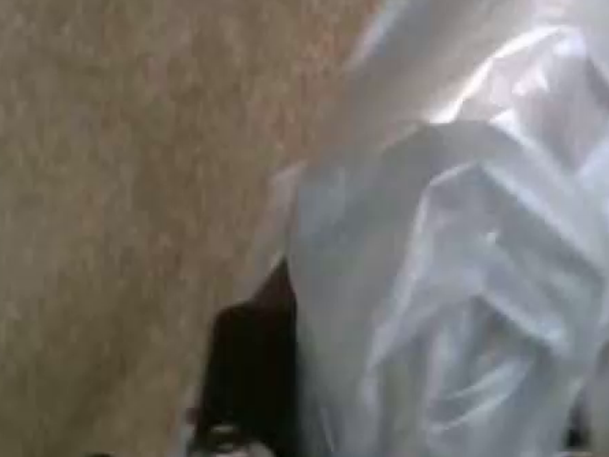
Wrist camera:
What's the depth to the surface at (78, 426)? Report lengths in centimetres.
32.3 cm.
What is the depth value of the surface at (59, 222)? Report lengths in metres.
0.340 m.
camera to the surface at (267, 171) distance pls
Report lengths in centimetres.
38.9 cm.
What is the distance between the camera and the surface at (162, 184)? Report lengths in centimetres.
36.5 cm.
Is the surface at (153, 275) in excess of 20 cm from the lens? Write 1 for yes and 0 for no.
1
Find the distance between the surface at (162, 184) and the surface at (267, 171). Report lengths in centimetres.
6.1 cm.
